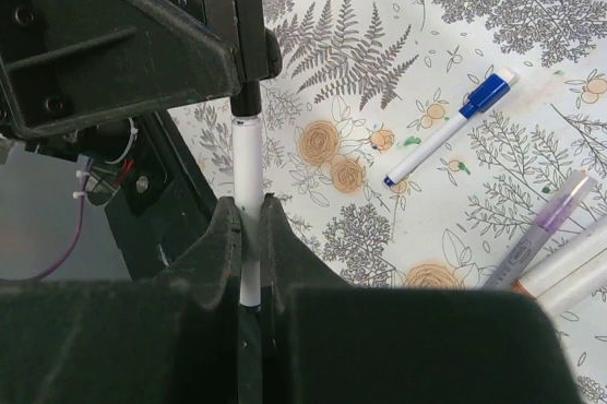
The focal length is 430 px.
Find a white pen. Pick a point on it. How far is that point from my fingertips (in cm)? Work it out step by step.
Where the fingertips would meet: at (254, 206), depth ≈ 14.9 cm
White pen: at (491, 91), depth ≈ 28.2 cm
Ahead = object depth - fingertip depth = 28.2 - 14.9 = 13.3 cm
Right of the fingertips ≈ 15.6 cm
Down from the fingertips ≈ -5.9 cm
Straight-line distance = sqrt(ahead^2 + right^2 + down^2) = sqrt(13.3^2 + 15.6^2 + (-5.9)^2) = 21.3 cm
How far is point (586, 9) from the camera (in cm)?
27.0
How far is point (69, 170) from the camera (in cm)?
61.4
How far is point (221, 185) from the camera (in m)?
0.425
